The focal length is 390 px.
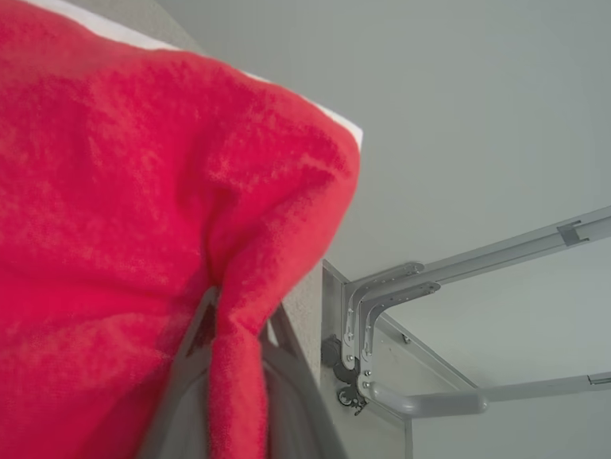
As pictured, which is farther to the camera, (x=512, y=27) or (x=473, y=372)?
(x=473, y=372)

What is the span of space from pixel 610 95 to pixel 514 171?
146 millimetres

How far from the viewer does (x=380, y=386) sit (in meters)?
0.907

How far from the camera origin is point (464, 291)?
36.11 inches

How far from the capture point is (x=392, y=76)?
57.6cm

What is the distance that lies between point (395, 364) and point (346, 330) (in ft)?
0.788

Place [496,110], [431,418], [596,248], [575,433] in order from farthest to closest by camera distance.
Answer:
[431,418] → [596,248] → [575,433] → [496,110]

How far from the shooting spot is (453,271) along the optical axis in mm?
859

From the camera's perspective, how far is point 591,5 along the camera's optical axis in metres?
0.507

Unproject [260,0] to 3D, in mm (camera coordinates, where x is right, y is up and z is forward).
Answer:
(-58, 287, 507)

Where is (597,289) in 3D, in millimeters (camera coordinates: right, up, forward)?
(576, -123, 876)

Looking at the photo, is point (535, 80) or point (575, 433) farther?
point (575, 433)

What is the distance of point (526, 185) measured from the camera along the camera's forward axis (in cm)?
70.3

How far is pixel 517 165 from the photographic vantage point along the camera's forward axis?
0.673 m

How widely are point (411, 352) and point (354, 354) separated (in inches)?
12.93

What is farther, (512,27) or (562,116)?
(562,116)

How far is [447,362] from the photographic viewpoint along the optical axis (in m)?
1.184

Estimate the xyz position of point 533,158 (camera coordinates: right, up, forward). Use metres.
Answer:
(0.338, 0.105, 0.663)

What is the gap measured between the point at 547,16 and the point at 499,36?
0.163 ft

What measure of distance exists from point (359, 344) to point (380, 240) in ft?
0.864

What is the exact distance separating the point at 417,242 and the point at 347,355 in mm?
287

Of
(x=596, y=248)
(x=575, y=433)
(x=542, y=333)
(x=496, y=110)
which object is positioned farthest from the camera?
(x=542, y=333)

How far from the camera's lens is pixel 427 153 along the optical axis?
0.666 meters
